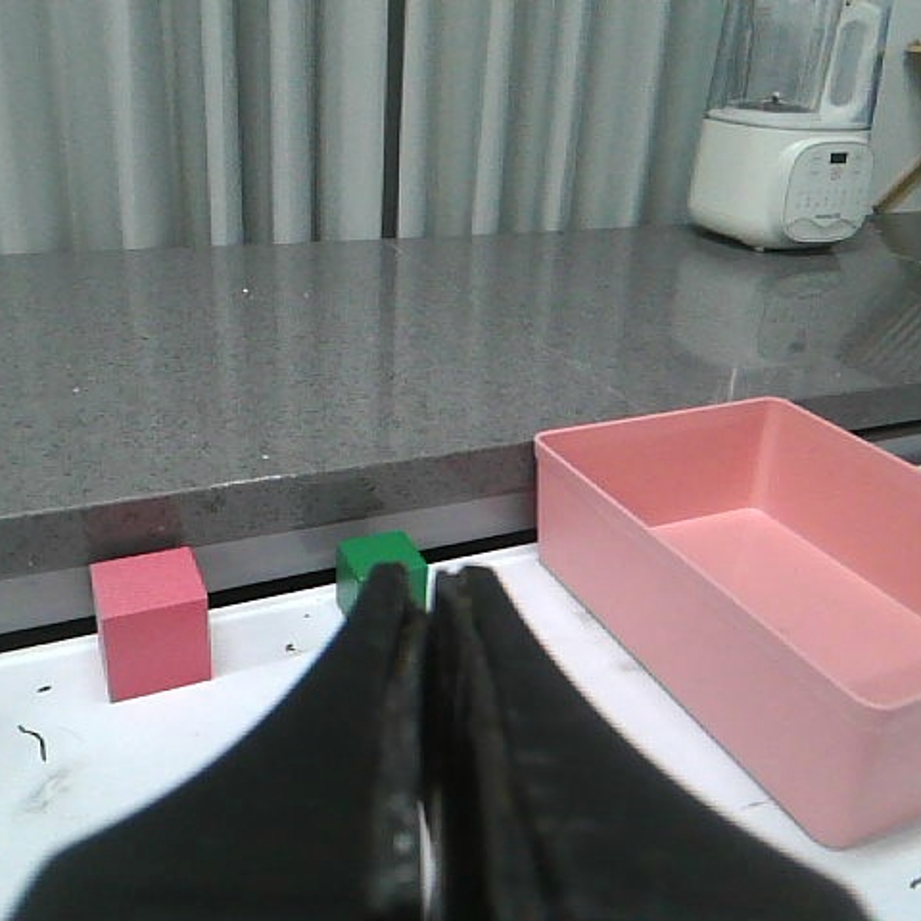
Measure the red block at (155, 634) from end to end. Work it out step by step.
Physical size ~ 8.1 cm
Edge pixels: (142, 554), (165, 687)
Size in pixels = sqrt((165 - 142)**2 + (687 - 554)**2) = 135 px
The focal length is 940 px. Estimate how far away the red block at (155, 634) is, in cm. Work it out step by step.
Depth = focal length * physical size / size in pixels = 940 * 8.1 / 135 = 56.4 cm
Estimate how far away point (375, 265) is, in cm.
113.5
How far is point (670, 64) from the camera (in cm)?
136.5
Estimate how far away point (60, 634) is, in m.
0.62
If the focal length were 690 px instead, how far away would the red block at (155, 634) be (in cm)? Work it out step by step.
Depth = focal length * physical size / size in pixels = 690 * 8.1 / 135 = 41.4 cm
